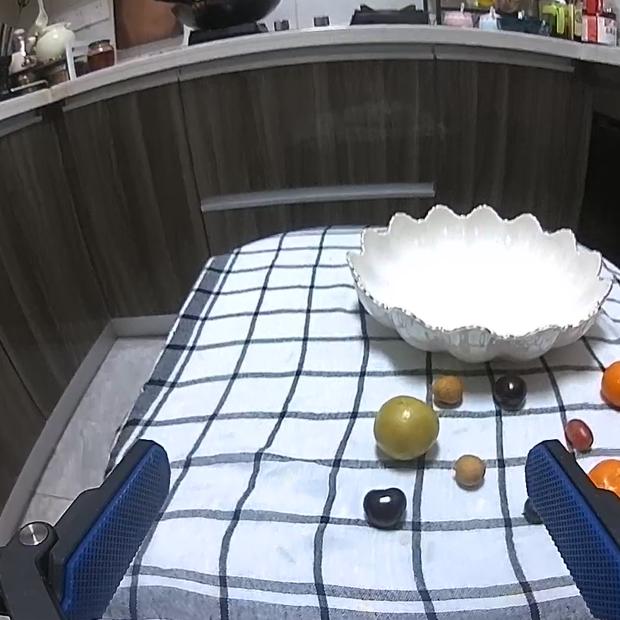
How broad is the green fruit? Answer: 4.5 cm
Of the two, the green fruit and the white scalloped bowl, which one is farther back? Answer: the white scalloped bowl
